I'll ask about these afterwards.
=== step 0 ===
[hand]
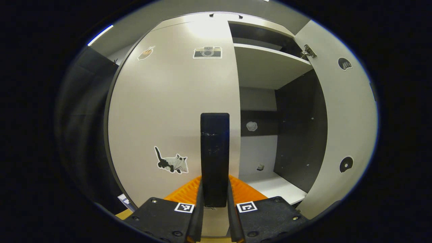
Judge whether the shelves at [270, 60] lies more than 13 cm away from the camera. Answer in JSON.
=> {"answer": true}
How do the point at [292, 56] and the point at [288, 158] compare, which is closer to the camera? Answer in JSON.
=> {"answer": "point at [292, 56]"}
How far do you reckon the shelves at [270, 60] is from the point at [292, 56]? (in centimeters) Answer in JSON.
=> {"answer_cm": 7.3}
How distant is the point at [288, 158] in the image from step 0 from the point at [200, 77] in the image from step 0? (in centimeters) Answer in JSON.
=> {"answer_cm": 45.0}
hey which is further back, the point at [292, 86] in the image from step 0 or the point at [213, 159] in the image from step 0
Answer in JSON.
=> {"answer": "point at [292, 86] in the image from step 0"}
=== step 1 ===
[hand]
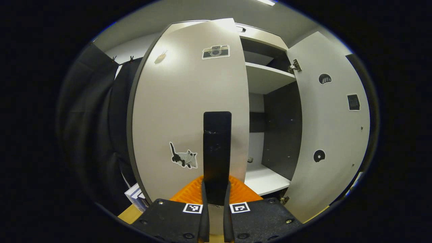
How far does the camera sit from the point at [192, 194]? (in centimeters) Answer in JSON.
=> {"answer_cm": 7.7}
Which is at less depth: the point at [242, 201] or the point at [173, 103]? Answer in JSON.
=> {"answer": "point at [242, 201]"}
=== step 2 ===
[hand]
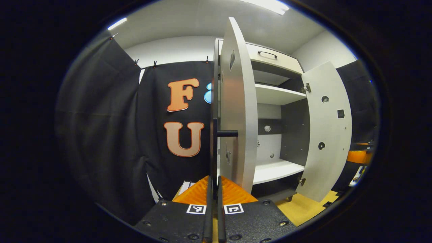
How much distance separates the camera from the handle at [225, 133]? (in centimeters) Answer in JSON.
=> {"answer_cm": 12.2}
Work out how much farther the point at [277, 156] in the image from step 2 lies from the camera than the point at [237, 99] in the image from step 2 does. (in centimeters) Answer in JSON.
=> {"answer_cm": 22.6}
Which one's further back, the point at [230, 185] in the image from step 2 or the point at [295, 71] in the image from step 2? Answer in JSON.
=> {"answer": "point at [295, 71] in the image from step 2"}
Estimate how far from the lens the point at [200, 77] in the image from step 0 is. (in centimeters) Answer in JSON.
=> {"answer_cm": 16.2}
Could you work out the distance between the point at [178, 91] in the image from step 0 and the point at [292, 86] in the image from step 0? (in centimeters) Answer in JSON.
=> {"answer_cm": 39.2}
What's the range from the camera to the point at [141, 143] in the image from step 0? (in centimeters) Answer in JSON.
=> {"answer_cm": 15.4}
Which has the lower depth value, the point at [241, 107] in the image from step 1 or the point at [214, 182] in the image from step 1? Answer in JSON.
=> {"answer": "point at [214, 182] in the image from step 1"}
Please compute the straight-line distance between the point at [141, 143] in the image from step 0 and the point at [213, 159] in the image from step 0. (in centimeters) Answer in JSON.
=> {"answer_cm": 13.4}
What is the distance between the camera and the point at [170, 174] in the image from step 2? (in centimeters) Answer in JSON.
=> {"answer_cm": 39.9}
